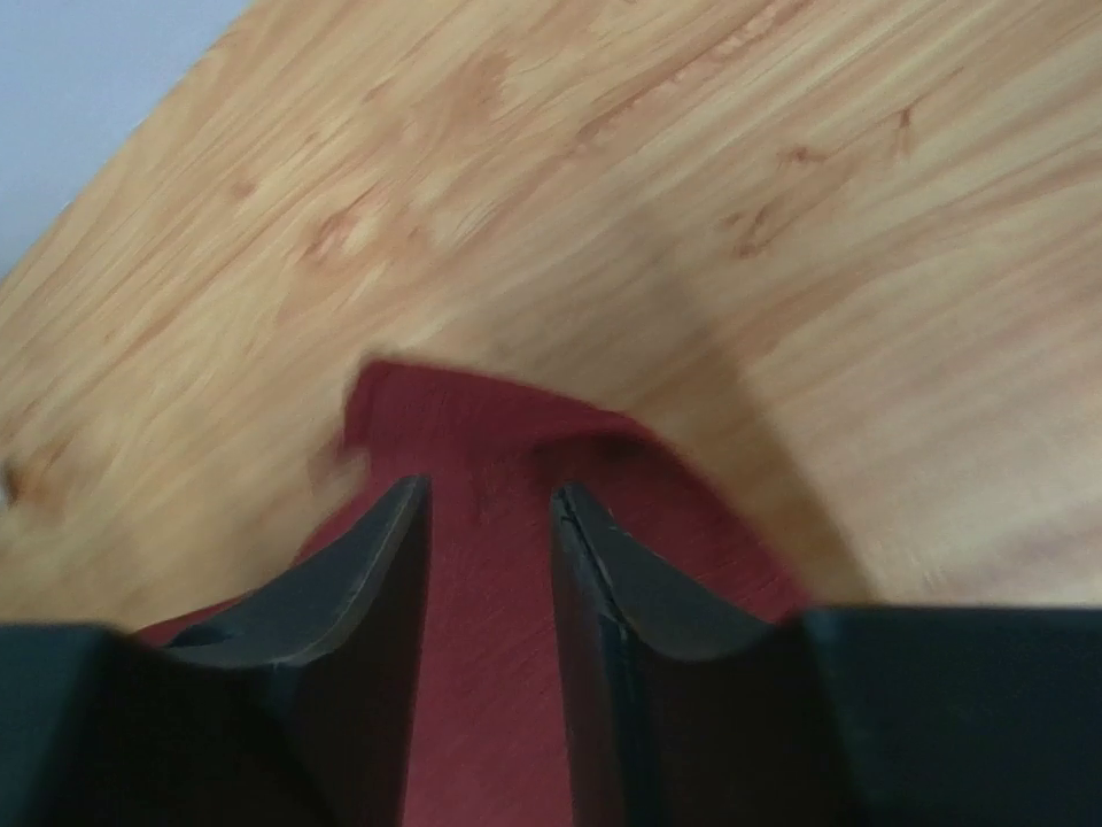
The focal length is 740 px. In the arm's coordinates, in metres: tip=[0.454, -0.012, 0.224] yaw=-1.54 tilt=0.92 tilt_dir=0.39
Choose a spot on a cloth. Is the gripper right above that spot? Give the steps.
Cloth: at (480, 432)
Going straight down, the gripper lands at: (685, 431)
Error right in the picture ≈ -0.099 m
Error up in the picture ≈ -0.001 m
Picture right, in the arm's axes = (cos(yaw), sin(yaw)) = (cos(-1.54), sin(-1.54)) = (0.031, -1.000)
Picture up, in the arm's axes = (-sin(yaw), cos(yaw)) = (1.000, 0.031)
Move = error right · picture right + error up · picture up = -0.099 · (0.031, -1.000) + (-0.001) · (1.000, 0.031) = (-0.004, 0.099) m
New position = tip + move = (0.454, -0.012) + (-0.004, 0.099) = (0.450, 0.087) m
Length of the move = √((-0.004)² + 0.099²) = 0.099 m
Lined up (within 0.02 m)? 0.099 ≥ 0.02, so no
